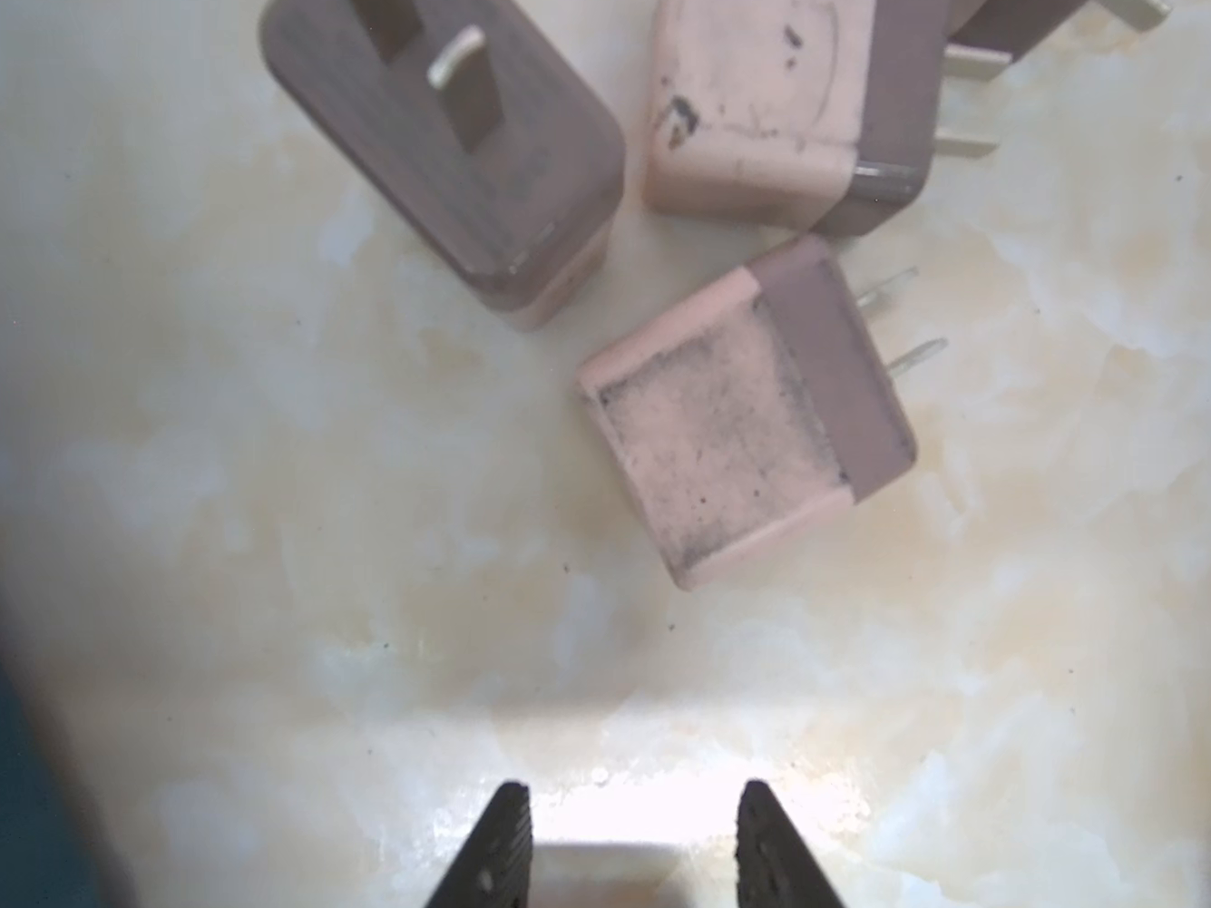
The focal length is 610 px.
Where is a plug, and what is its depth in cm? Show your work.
Pixel: (491, 194)
Endpoints: (377, 186), (542, 34)
Apparent size = √((542 − 377)² + (186 − 34)²) = 224 px
Real size ≈ 2.5 cm
Depth = focal length × real size ÷ apparent size = 610 × 2.5 ÷ 224 = 6.8 cm
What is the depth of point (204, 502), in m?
0.114
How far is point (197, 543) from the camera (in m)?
0.114
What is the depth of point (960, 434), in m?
0.126
